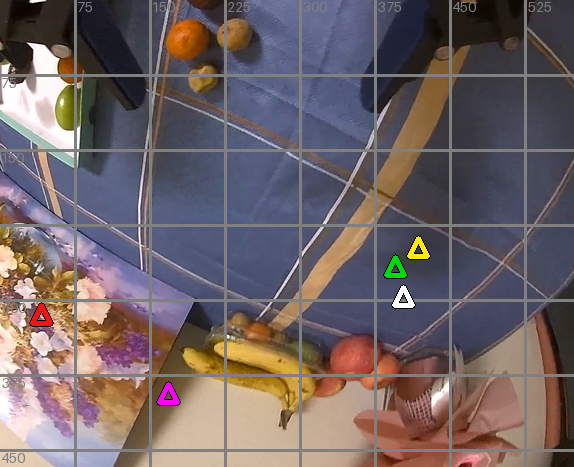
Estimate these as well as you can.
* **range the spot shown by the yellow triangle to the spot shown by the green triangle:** 4 cm
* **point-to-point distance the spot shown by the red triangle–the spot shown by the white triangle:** 53 cm
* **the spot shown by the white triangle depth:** 32 cm
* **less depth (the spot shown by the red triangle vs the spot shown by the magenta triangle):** the spot shown by the red triangle
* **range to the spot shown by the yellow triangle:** 27 cm
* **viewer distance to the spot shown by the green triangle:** 29 cm
